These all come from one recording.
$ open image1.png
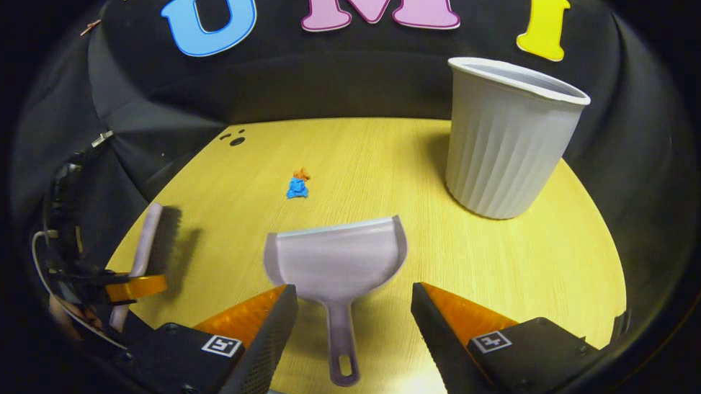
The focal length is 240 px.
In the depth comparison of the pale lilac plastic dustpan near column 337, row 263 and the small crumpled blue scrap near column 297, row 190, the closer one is the pale lilac plastic dustpan.
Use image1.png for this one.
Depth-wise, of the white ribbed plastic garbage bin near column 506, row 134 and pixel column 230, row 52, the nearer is the white ribbed plastic garbage bin near column 506, row 134.
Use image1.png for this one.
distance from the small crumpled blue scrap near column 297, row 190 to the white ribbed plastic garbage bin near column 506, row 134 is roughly 36 centimetres
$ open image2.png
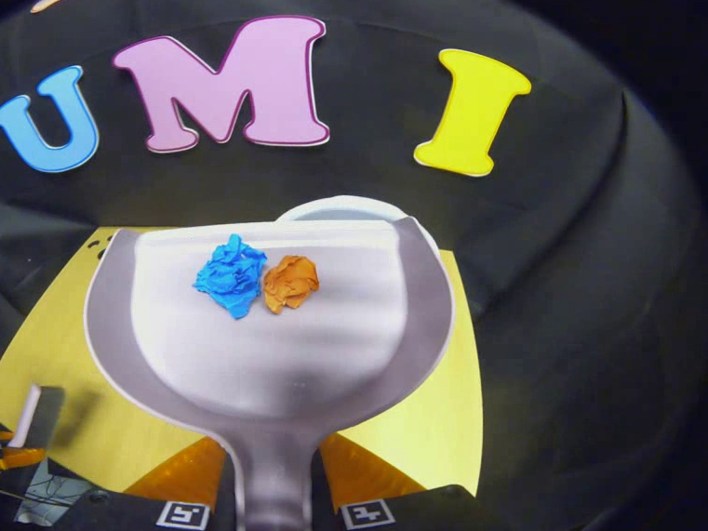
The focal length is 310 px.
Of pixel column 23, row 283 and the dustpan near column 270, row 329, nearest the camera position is the dustpan near column 270, row 329.
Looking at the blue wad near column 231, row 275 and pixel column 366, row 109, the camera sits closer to the blue wad near column 231, row 275.
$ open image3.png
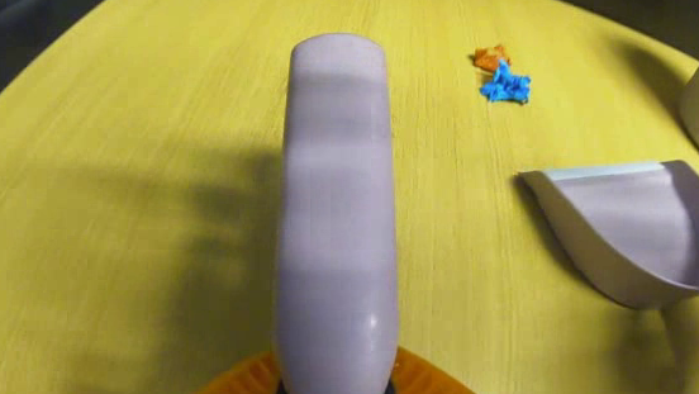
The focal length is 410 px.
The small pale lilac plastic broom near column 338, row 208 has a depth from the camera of 12 centimetres.
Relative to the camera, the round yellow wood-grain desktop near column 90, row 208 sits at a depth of 21 centimetres.
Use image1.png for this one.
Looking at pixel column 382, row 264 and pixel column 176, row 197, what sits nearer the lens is pixel column 382, row 264.
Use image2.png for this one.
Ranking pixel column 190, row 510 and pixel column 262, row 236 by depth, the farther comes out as pixel column 262, row 236.
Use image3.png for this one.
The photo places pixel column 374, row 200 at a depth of 12 centimetres.
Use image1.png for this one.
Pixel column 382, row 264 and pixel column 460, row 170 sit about 20 centimetres from each other.
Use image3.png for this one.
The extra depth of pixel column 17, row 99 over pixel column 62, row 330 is 8 centimetres.
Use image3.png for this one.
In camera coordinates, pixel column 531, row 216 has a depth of 27 centimetres.
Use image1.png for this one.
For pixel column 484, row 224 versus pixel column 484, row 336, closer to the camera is pixel column 484, row 336.
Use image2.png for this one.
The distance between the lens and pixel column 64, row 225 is 51 centimetres.
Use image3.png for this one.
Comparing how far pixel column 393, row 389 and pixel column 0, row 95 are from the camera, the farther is pixel column 0, row 95.
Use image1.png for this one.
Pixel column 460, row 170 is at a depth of 33 centimetres.
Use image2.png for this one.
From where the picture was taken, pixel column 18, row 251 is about 42 centimetres away.
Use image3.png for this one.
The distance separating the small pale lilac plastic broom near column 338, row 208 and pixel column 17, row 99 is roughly 32 centimetres.
